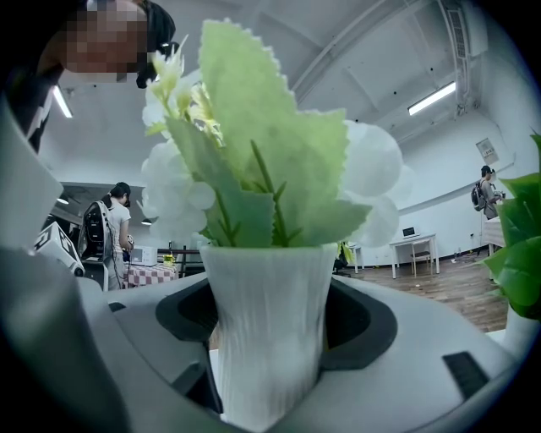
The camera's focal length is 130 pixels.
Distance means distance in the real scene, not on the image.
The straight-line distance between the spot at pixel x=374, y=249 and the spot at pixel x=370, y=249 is 0.10m.
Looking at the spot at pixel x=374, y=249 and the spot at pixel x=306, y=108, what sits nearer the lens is the spot at pixel x=306, y=108.
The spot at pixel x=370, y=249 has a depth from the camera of 3.15m.
